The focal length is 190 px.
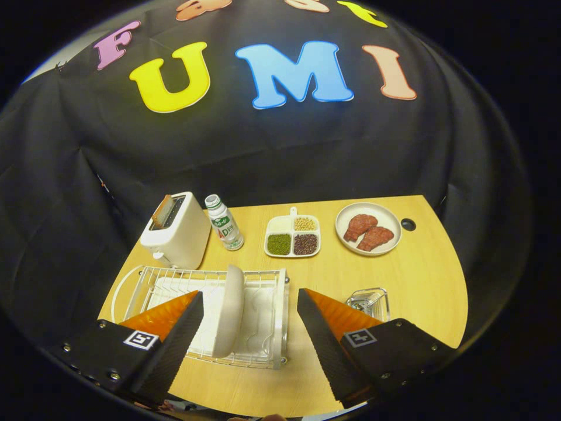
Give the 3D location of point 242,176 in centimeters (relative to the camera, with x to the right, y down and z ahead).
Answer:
(-13.9, -14.3, 68.7)

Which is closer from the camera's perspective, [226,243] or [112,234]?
[226,243]

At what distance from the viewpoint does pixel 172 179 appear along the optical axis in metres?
0.671

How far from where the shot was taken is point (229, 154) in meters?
0.619

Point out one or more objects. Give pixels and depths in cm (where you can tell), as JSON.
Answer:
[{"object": "white toaster", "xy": [176, 231], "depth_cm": 39.3}, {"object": "small bottle", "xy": [225, 223], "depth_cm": 44.8}, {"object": "small clear basket", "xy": [368, 301]}, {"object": "white wire dish rack", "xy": [272, 316]}, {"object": "white plate", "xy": [231, 310]}]

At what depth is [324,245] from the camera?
498 mm

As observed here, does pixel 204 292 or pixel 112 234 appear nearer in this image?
pixel 204 292

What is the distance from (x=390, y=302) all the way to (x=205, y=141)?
75.6cm

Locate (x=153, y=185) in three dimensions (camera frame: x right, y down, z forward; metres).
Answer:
(-0.530, -0.129, 0.680)

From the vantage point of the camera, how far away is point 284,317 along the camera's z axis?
338mm

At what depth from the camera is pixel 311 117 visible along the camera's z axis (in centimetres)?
53.9

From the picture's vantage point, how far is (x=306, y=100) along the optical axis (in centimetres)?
49.5

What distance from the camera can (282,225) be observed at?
55.8 centimetres

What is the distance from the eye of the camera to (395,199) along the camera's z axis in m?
0.602

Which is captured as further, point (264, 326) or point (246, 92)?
point (246, 92)

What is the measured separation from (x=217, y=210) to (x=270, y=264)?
0.672 feet

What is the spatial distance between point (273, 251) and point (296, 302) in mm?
165

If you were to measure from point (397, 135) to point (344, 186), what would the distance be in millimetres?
327
